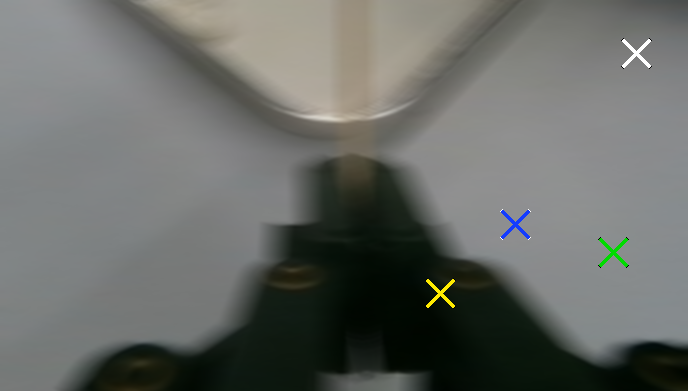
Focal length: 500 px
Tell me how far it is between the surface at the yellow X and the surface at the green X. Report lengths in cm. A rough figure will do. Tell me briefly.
Straight line: 12 centimetres.
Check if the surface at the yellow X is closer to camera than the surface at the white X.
yes
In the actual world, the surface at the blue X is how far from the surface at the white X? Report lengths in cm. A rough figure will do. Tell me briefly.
roughly 11 centimetres
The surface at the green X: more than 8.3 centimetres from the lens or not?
yes
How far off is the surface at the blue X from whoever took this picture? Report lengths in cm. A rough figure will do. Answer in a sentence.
I'd estimate 16 centimetres.
